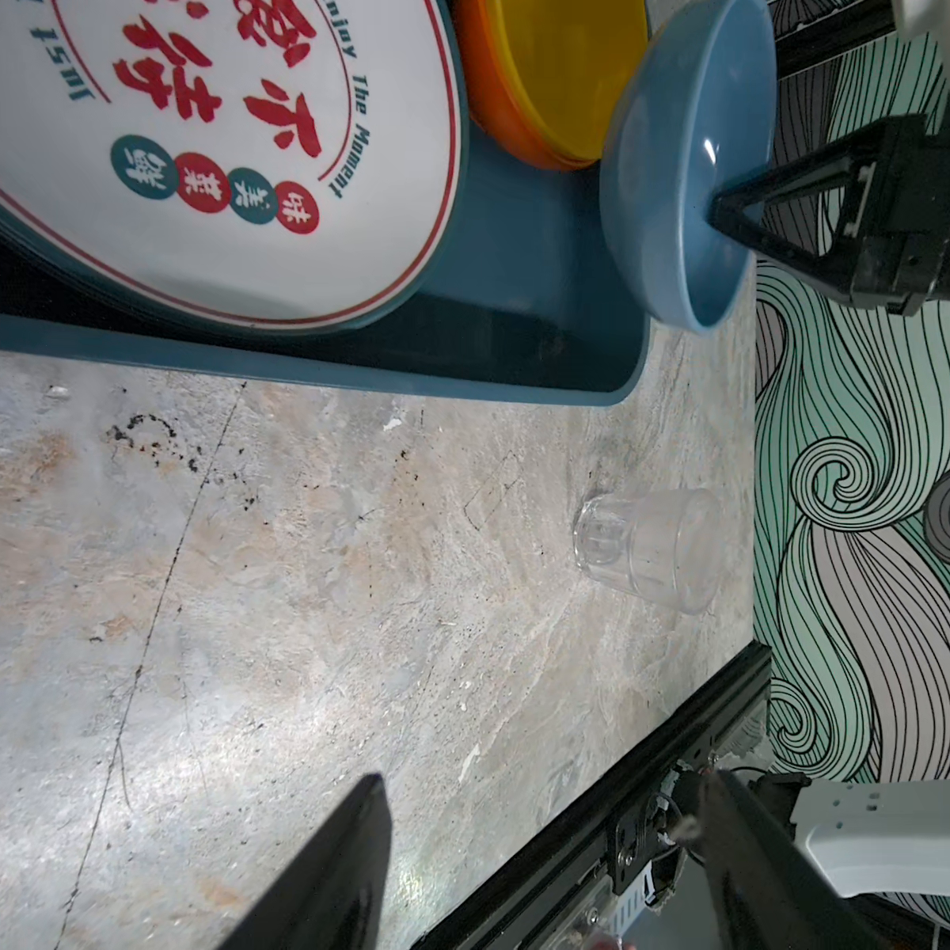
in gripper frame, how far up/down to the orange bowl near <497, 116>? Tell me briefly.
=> You'd move 0.124 m up.
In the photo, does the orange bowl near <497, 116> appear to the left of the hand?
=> yes
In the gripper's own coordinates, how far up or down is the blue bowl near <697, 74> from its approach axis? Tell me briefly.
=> Move the gripper 0.125 m up.
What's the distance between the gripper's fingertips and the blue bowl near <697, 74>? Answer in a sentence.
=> The distance separating the blue bowl near <697, 74> from the fingertips is 0.212 m.
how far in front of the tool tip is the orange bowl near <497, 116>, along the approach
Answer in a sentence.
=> Measured along the approach axis, the fingertips are short of the orange bowl near <497, 116> by 0.260 m.
